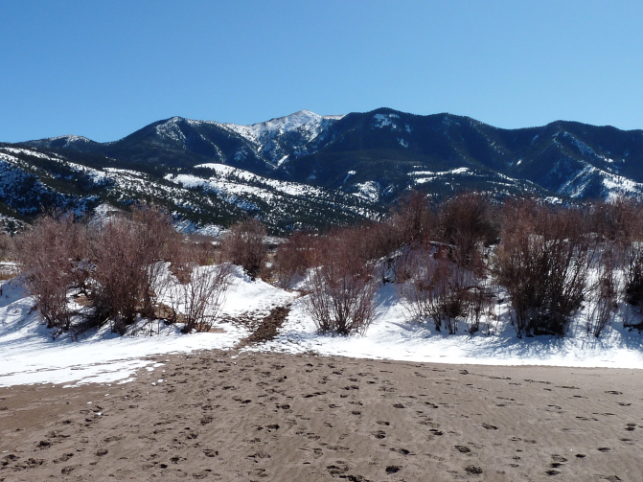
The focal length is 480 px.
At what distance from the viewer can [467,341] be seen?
462 inches

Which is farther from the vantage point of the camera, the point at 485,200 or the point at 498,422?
the point at 485,200

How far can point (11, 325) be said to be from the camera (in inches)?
482

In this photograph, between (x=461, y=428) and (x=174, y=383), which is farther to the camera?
(x=174, y=383)

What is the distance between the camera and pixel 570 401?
21.3ft

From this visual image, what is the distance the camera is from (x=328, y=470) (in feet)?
13.6

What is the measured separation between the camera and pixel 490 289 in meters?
13.9

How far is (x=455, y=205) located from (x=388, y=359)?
395 inches

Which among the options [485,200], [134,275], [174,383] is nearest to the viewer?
[174,383]

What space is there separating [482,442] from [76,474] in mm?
3910

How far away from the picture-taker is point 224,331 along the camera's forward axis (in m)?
12.2

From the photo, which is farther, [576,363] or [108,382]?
[576,363]

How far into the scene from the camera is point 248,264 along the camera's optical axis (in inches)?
876

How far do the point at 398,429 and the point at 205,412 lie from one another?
2352 millimetres

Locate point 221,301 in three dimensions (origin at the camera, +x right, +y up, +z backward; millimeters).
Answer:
(-3196, -1953, -14910)

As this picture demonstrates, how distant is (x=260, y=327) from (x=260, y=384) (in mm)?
5722

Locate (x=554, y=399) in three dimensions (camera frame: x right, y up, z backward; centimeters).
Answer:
(315, -217, -657)

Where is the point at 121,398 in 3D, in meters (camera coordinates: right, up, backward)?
(-2.79, -2.19, -6.32)

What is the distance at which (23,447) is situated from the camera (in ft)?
14.9

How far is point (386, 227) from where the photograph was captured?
65.4 ft

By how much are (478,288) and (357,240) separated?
7.67 metres

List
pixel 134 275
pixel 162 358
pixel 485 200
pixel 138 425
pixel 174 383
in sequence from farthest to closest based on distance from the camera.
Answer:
pixel 485 200 > pixel 134 275 > pixel 162 358 > pixel 174 383 > pixel 138 425

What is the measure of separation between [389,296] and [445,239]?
3703 mm
